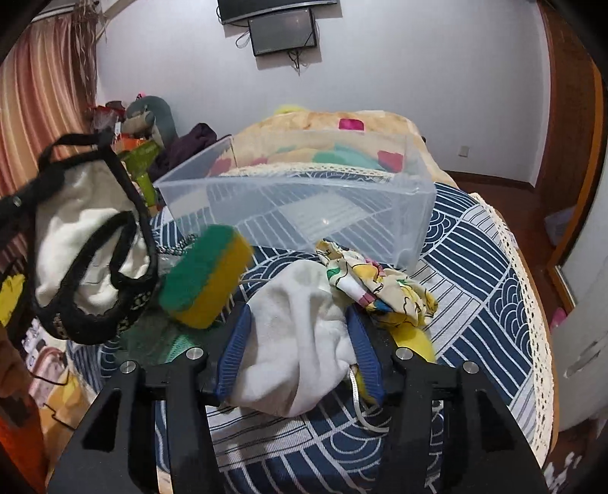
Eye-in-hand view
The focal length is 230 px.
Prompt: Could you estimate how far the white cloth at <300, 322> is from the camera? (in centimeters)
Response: 10.3 cm

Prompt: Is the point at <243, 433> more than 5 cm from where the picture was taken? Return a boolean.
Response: true

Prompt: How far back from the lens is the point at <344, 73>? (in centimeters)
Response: 113.3 cm

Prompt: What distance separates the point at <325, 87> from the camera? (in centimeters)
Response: 121.9 cm

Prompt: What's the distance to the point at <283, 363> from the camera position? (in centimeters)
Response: 9.4 cm

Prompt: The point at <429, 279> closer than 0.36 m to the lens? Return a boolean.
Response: true

